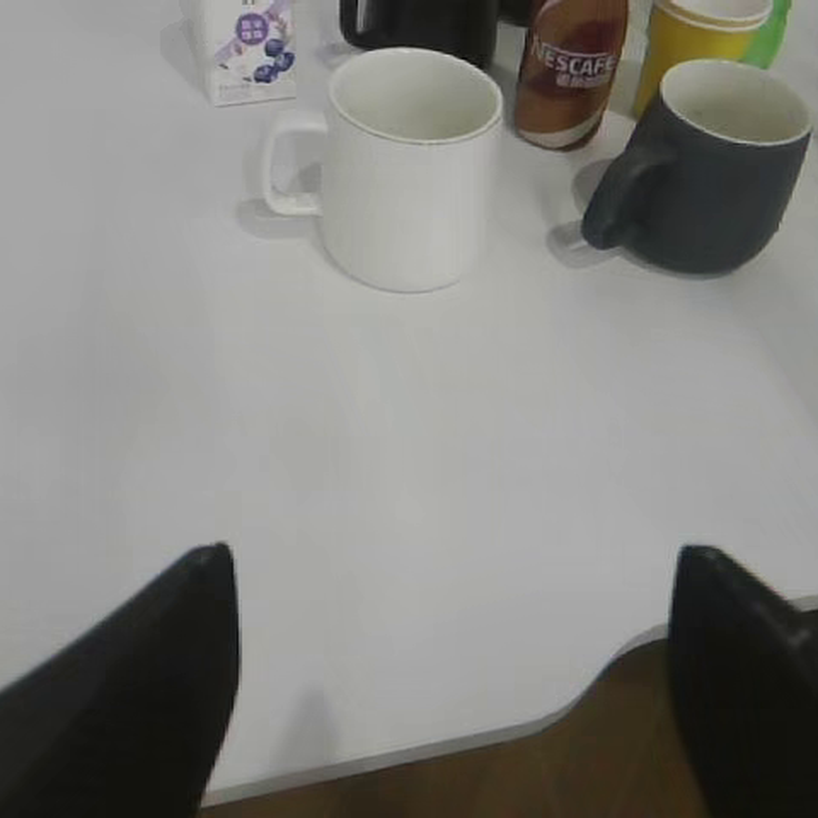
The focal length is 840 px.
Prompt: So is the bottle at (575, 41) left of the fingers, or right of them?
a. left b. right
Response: b. right

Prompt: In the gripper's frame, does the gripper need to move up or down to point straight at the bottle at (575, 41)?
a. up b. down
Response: a. up

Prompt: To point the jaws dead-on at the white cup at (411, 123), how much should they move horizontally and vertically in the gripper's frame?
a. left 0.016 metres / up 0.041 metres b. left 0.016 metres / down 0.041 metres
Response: a. left 0.016 metres / up 0.041 metres

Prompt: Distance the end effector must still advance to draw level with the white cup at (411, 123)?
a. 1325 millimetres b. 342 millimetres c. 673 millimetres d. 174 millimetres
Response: b. 342 millimetres

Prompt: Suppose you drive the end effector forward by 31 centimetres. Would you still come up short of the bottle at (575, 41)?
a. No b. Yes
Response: b. Yes

